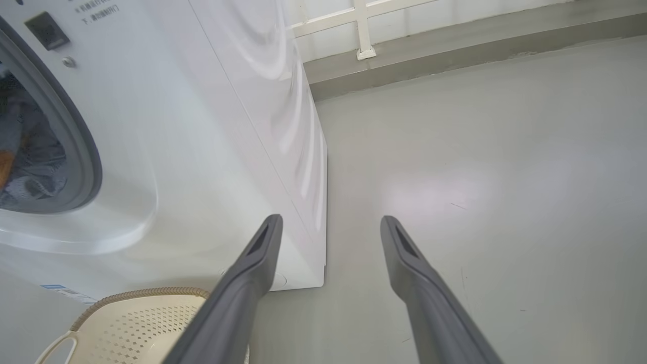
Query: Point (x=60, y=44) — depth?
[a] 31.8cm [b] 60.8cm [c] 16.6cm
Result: c
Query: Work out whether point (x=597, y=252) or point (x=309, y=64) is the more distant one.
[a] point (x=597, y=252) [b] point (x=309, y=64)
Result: b
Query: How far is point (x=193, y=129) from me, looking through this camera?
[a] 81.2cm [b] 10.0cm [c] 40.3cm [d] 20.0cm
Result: d
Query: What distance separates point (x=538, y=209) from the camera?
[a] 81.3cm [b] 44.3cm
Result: b
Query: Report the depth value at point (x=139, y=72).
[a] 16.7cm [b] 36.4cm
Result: a
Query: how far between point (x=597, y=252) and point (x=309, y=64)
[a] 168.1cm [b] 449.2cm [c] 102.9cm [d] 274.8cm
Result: c
